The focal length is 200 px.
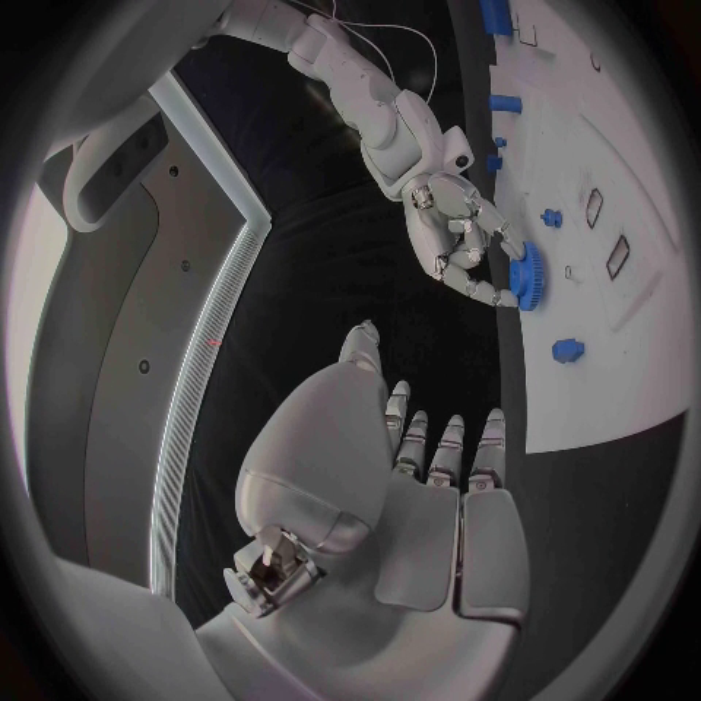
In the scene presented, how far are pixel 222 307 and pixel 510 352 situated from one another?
58.67 inches

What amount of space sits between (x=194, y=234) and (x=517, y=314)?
1545 mm

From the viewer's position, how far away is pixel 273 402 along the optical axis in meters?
0.719

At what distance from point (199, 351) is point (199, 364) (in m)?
0.066

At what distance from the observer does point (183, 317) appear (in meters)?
0.945

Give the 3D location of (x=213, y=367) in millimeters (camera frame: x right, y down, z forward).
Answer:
(-919, 82, 1129)

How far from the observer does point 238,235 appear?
1275 mm

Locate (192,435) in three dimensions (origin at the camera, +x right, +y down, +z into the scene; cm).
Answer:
(-98.6, 41.1, 94.4)

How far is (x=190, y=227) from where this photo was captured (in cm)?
91.8

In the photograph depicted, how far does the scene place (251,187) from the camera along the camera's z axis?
129.6cm

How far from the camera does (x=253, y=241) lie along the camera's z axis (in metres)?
1.402

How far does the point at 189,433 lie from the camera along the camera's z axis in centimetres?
92.9

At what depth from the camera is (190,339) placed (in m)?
0.998

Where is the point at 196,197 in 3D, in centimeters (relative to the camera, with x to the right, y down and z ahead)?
(-102.4, -80.2, 91.3)

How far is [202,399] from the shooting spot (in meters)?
1.033
